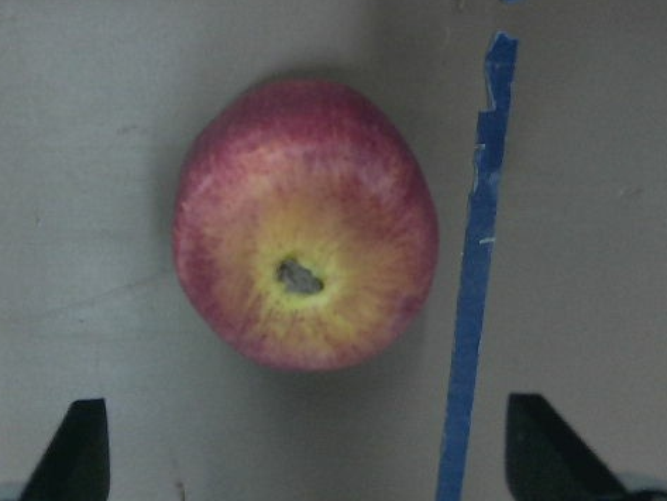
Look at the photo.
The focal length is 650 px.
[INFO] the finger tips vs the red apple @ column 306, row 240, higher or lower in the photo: lower
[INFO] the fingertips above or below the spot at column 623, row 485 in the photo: above
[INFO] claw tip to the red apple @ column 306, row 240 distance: 4.2 cm
